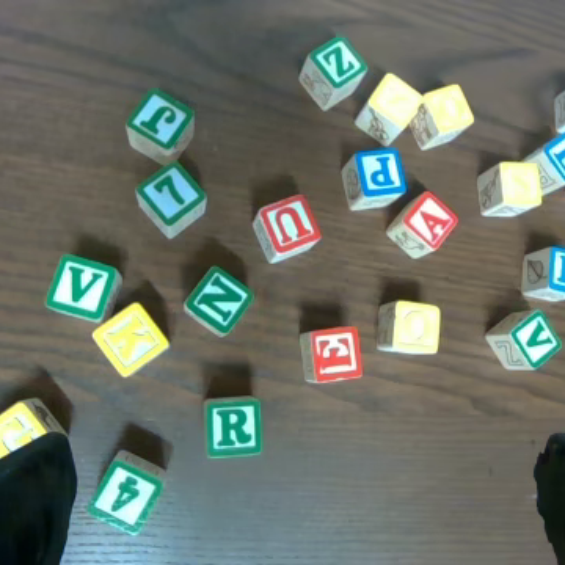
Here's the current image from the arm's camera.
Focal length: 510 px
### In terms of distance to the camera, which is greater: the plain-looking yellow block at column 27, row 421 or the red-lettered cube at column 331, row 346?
The red-lettered cube

